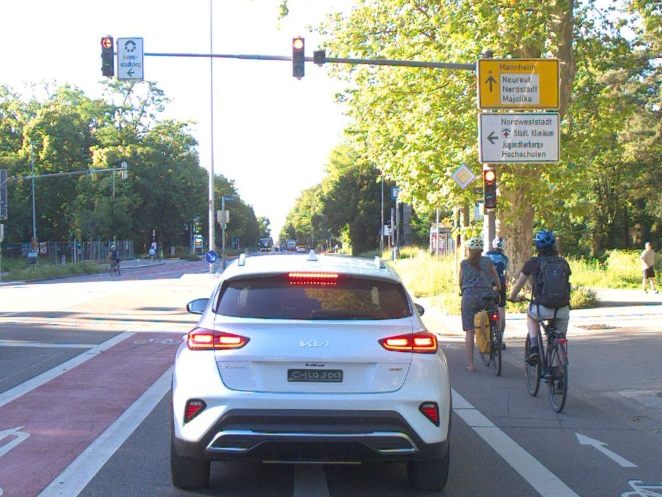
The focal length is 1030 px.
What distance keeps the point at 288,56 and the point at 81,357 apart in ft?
33.2

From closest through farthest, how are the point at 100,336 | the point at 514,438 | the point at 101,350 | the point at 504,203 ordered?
the point at 514,438 → the point at 101,350 → the point at 100,336 → the point at 504,203

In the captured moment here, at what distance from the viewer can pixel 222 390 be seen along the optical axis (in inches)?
242

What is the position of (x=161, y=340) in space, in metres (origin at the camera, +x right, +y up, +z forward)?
(-2.88, -1.48, 17.41)

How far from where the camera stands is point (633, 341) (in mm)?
16091

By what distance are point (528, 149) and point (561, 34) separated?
2.93 m

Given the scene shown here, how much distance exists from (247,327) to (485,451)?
109 inches

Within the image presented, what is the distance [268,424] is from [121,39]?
17.8 meters

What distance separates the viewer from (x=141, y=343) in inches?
658

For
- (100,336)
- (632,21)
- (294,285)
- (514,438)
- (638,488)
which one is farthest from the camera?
(632,21)

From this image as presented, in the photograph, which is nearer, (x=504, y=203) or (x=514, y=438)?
(x=514, y=438)

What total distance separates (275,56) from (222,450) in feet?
56.7

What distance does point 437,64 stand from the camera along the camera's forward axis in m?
26.1

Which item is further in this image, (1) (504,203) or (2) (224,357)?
(1) (504,203)

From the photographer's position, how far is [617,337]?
54.8 ft

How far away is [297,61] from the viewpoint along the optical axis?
22.3 metres

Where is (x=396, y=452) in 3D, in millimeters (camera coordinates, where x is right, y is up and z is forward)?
(387, -1156, 6089)

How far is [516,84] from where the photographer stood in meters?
22.3

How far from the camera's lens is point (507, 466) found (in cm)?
760

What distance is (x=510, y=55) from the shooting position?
26.1 meters

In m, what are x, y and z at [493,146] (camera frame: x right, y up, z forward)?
(3.53, 2.10, 22.25)

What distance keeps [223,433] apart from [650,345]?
10.8 m

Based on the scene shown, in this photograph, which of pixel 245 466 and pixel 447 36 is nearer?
pixel 245 466
